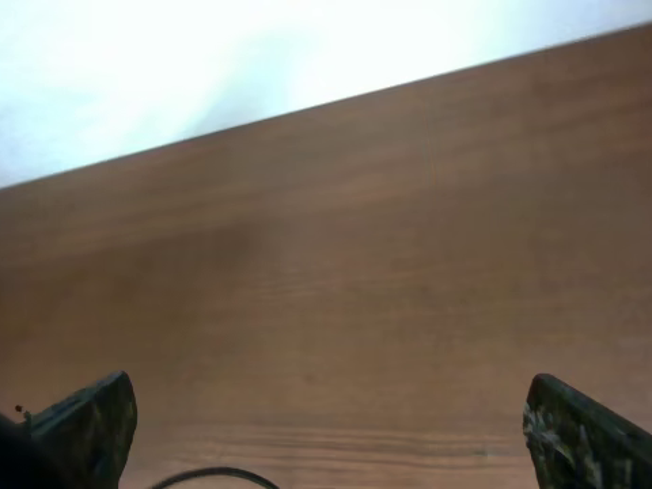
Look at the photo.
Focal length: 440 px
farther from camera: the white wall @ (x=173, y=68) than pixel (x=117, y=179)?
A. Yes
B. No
B
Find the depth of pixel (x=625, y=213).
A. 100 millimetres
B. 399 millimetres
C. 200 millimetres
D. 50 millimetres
B
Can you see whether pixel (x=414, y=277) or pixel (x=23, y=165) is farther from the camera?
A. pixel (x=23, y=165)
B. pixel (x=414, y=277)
A
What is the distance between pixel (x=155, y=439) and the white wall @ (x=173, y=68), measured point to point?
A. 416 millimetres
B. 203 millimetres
A
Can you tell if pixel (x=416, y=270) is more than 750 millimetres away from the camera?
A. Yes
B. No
B
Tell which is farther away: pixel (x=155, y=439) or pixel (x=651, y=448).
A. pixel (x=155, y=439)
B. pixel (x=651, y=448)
A
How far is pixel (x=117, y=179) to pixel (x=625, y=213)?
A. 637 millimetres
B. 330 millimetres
A
